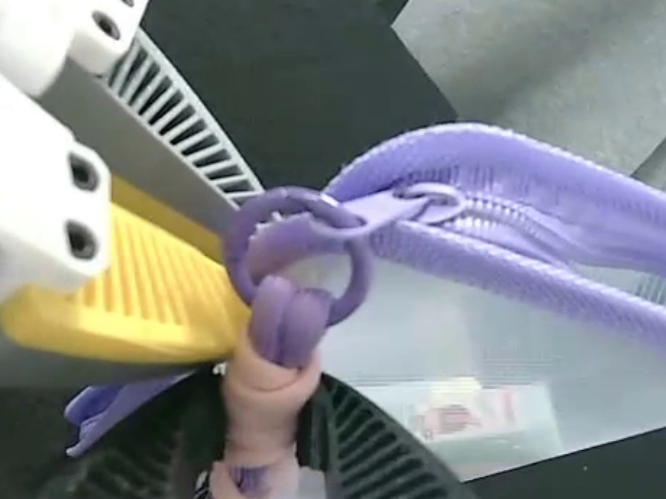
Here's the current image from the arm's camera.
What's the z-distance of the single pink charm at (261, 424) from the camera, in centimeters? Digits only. 11.4
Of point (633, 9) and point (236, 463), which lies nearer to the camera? point (236, 463)
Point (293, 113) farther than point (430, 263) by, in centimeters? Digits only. 28.9
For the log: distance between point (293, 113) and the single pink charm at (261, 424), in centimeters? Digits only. 31.5
